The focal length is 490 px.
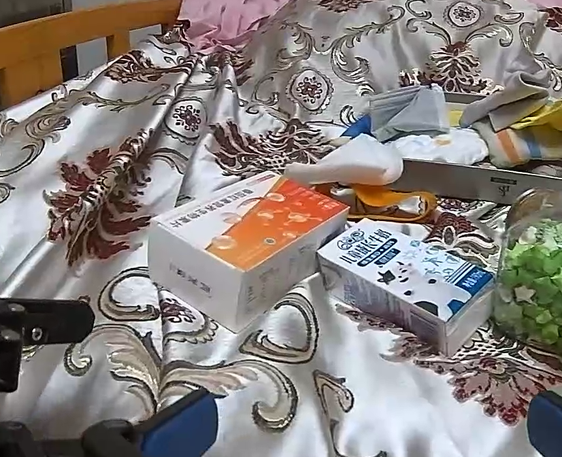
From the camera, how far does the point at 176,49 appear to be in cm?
78.3

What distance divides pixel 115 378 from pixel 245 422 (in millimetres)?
75

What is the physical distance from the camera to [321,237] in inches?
12.29

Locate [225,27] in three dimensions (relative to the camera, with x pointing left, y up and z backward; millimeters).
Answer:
(118, 386, -879)

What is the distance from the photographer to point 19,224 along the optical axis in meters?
0.304

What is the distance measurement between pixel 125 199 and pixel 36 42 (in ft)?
1.279

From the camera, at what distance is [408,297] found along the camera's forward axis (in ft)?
0.863

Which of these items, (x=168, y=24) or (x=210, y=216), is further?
(x=168, y=24)

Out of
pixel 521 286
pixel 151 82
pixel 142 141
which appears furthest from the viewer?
pixel 151 82

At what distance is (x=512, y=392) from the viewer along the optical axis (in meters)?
0.210

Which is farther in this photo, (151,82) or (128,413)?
(151,82)

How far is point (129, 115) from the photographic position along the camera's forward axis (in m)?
0.452

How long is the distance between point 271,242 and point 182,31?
713 mm

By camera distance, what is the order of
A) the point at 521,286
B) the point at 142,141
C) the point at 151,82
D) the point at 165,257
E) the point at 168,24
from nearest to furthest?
the point at 521,286, the point at 165,257, the point at 142,141, the point at 151,82, the point at 168,24

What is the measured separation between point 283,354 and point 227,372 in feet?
0.103

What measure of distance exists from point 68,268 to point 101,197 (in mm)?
58

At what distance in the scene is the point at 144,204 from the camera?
38.7 centimetres

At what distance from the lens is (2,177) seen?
1.098ft

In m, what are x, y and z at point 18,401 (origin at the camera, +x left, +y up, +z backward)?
(0.134, -0.079, -0.205)

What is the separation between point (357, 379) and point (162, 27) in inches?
34.63

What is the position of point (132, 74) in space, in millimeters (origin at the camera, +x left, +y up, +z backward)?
(193, 195, -574)

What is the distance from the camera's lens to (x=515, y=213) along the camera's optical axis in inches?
12.16

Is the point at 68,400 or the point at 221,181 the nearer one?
the point at 68,400
